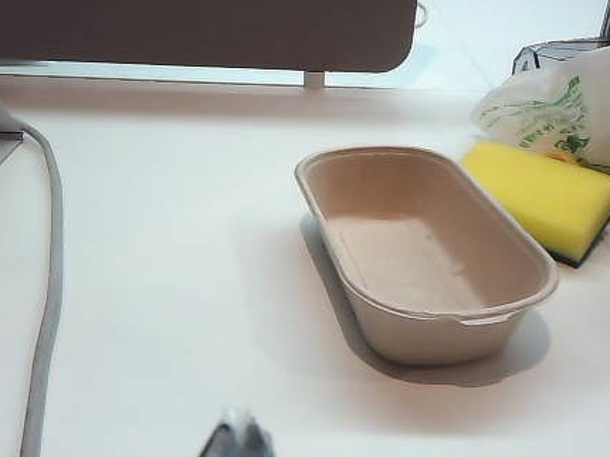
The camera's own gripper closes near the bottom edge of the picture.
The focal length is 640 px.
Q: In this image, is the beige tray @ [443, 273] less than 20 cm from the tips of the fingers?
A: nope
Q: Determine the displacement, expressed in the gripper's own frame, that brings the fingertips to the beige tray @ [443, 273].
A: 9.6 cm right, 17.5 cm down, 25.4 cm forward
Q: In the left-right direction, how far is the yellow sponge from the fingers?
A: 17.7 cm right
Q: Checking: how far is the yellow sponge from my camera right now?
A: 42.1 cm
